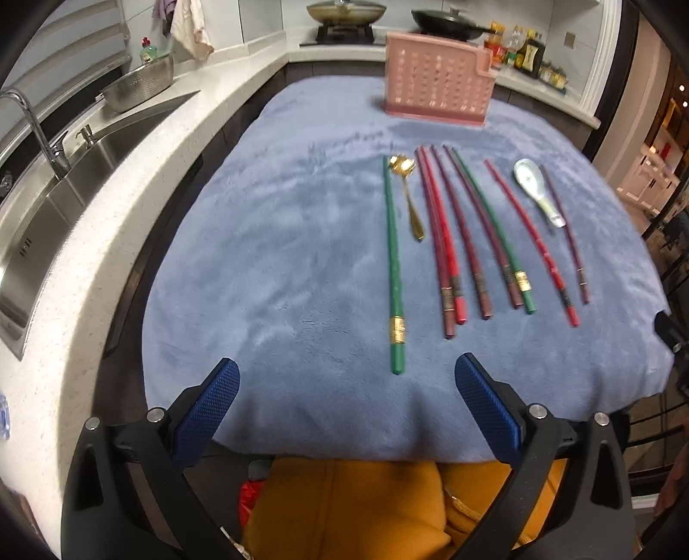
Tell me the distance from the camera to the pink perforated utensil holder located at (436, 81). Give it in m. No need to be exact. 0.31 metres
How far is the blue cloth located at (280, 258) from where the picture was taken? Give it in m. No need to be exact. 0.22 metres
Does the white ceramic spoon located at (535, 190) sit beyond the 0.2 metres mark from the camera? Yes
what depth is the surface at (442, 66) at
Give it in m. No need to be exact. 0.29 metres
what is distance of the gold spoon located at (416, 226) to the camera
Give it in m. No need to be exact. 0.23 metres
What is the depth value of the surface at (255, 98)? Give it in m. No need to be exact. 0.46 metres
Is the surface at (151, 311) or the surface at (213, 228) the nearer one? The surface at (151, 311)
